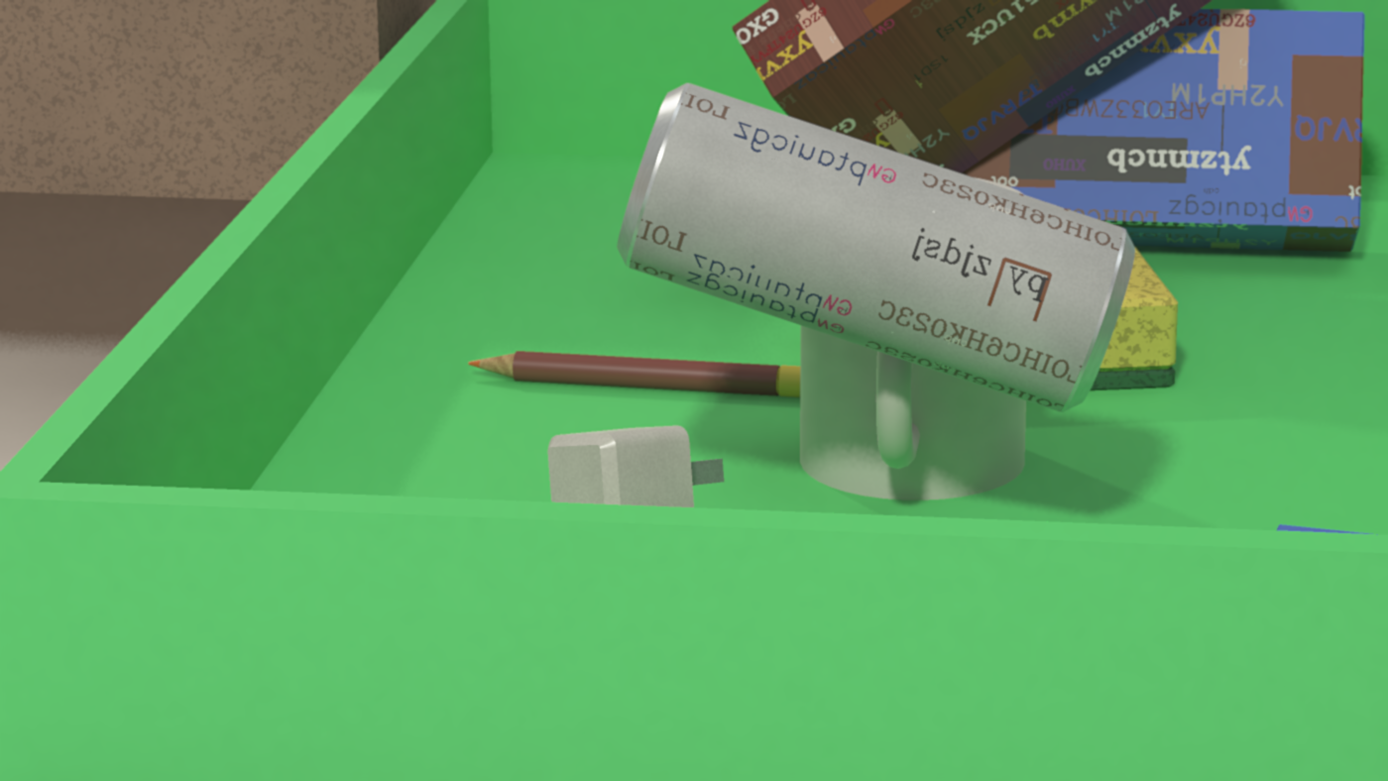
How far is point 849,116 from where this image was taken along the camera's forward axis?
46.35 inches

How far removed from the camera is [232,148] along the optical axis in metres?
1.325

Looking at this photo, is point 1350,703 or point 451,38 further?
point 451,38

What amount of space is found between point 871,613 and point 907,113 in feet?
1.395

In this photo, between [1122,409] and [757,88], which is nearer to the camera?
[1122,409]

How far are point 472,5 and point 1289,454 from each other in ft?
1.411

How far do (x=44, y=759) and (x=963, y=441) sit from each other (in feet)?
0.990

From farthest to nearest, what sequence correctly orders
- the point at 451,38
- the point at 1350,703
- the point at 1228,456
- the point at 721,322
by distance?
1. the point at 451,38
2. the point at 721,322
3. the point at 1228,456
4. the point at 1350,703

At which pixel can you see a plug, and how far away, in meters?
[628,468], 0.883 meters

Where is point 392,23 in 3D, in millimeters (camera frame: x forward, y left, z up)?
(1323, 117, 142)

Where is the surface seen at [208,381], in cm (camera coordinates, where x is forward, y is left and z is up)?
(96.9, 13.7, 0.3)

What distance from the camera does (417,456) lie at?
3.429 ft

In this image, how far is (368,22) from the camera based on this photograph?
51.20 inches

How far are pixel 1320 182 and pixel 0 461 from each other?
18.61 inches

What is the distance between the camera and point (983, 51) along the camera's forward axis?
1.179 m

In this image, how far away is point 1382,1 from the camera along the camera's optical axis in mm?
1318

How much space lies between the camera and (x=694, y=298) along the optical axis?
1.195 meters

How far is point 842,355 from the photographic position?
100.1 centimetres
